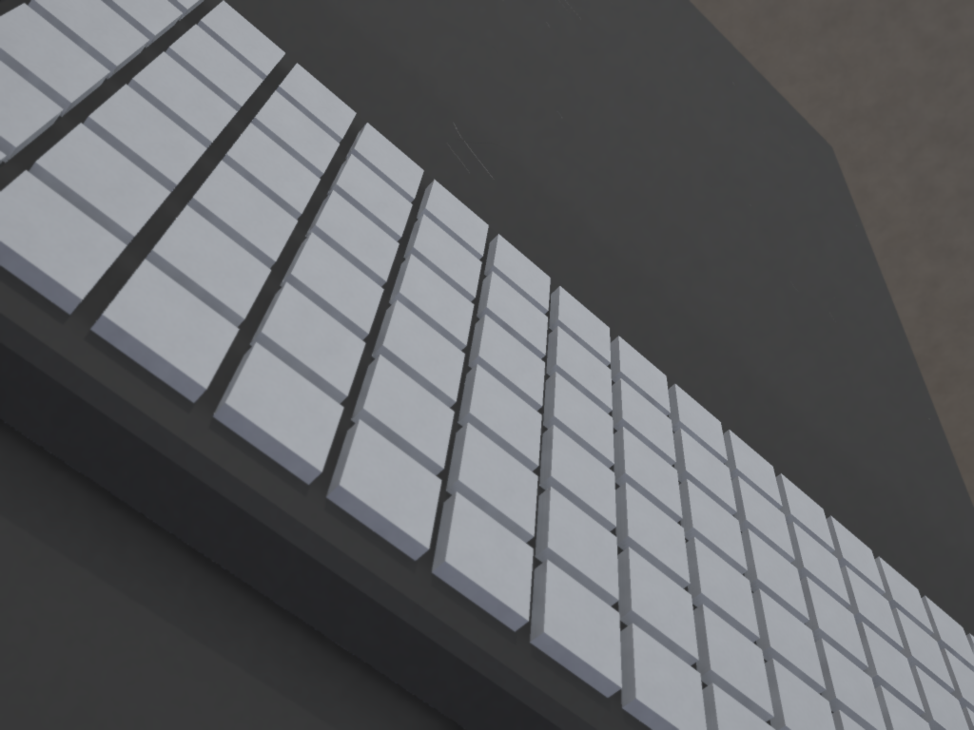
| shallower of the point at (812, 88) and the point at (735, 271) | point at (735, 271) |
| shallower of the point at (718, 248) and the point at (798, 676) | point at (798, 676) |
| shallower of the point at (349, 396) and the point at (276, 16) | point at (349, 396) |
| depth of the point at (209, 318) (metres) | 0.157 |
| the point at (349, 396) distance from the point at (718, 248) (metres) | 0.315 |
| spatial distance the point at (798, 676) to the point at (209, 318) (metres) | 0.133 |
